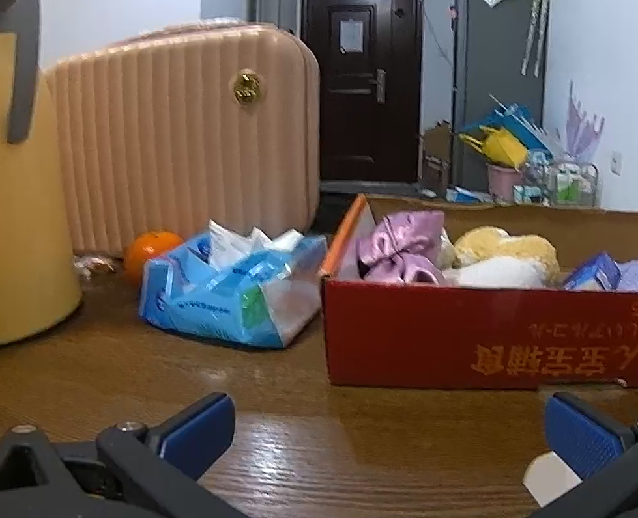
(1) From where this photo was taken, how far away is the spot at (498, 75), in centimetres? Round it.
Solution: It's roughly 268 centimetres from the lens.
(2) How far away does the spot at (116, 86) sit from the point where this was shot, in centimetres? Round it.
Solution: The spot at (116, 86) sits about 44 centimetres away.
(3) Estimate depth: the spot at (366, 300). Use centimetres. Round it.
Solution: 27 centimetres.
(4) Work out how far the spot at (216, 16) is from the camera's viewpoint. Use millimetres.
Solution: Depth: 2666 millimetres.
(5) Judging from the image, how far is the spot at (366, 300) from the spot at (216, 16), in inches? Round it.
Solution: Estimated: 114 inches.
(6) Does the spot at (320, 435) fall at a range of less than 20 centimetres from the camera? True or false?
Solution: false
